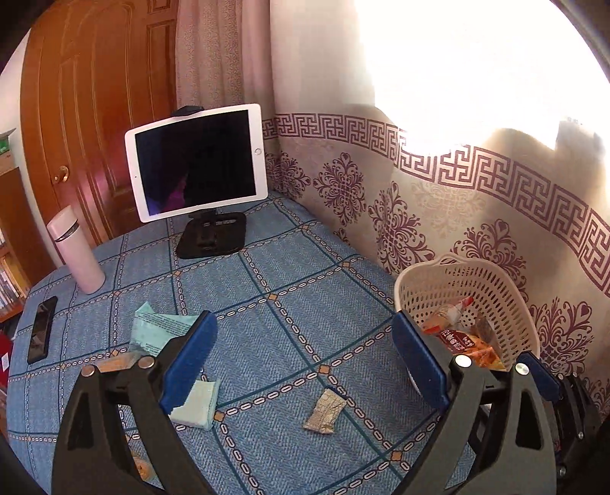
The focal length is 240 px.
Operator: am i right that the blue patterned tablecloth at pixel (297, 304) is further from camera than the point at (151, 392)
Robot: yes
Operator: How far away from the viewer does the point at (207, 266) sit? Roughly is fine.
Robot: 38 cm
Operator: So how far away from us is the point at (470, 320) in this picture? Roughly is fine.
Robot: 25 cm
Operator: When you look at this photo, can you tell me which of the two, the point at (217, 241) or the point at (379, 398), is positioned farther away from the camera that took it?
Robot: the point at (217, 241)
